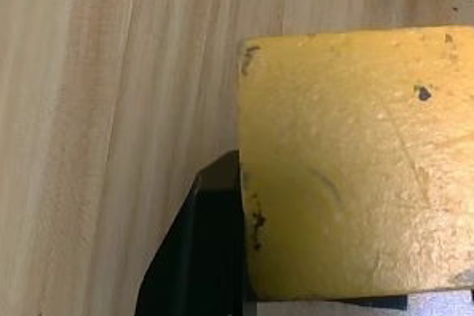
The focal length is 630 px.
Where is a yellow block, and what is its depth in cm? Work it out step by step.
Location: (371, 182)
Edge pixels: (360, 33), (378, 294)
Span in pixels = √((378 − 360)² + (294 − 33)²) = 262 px
Real span ≈ 4.2 cm
Distance = focal length × real span ÷ span in pixels = 630 × 4.2 ÷ 262 = 10.1 cm
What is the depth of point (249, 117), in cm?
10.4
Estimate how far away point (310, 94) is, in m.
0.103
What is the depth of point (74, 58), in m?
0.233
